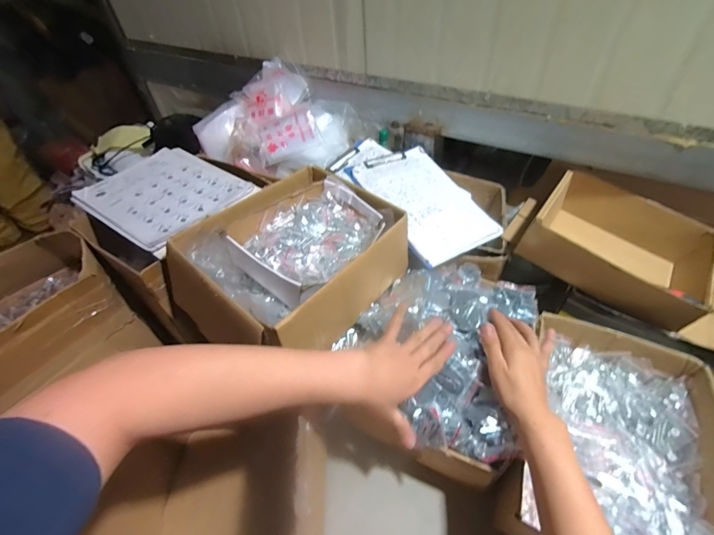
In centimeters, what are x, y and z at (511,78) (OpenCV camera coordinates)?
(29.9, -36.3, 64.4)

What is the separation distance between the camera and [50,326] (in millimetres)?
538

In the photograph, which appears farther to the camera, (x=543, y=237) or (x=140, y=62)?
(x=140, y=62)

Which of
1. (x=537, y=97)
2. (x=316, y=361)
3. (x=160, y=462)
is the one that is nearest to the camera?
(x=316, y=361)

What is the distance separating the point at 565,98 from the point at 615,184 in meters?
0.251

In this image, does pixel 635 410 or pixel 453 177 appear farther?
pixel 453 177

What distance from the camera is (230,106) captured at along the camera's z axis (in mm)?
878

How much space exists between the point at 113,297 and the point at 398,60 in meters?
0.717

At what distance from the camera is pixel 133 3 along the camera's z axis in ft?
3.281

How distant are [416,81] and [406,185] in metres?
0.222

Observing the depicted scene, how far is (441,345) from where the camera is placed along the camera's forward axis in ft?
1.595

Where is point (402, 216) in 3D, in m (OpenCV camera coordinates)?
(0.080, -0.090, 0.597)

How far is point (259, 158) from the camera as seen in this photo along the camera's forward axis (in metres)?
0.802

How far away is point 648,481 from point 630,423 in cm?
8.5

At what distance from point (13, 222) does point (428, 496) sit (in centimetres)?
271.0

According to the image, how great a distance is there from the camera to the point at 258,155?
2.625 ft

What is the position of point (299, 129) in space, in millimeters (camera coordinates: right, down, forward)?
(-132, -319, 793)

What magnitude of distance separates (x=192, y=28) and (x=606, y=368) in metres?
1.281

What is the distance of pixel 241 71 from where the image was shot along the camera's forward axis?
3.541ft

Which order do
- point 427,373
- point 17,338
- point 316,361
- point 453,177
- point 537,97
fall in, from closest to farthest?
point 316,361 < point 427,373 < point 17,338 < point 537,97 < point 453,177

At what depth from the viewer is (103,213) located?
2.089ft

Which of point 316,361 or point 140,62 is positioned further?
point 140,62

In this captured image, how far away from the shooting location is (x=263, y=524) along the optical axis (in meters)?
0.531
